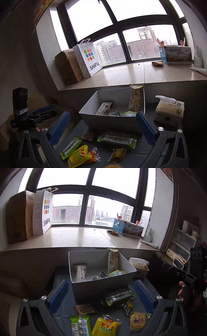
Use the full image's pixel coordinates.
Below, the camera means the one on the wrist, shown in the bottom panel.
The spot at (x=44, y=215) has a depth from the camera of 0.486 meters.
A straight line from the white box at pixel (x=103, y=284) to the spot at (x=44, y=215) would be 0.722 meters long.
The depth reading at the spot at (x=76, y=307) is 0.253 meters.
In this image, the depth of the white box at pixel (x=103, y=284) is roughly 0.294 meters.
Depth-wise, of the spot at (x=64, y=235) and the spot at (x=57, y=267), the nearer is the spot at (x=57, y=267).
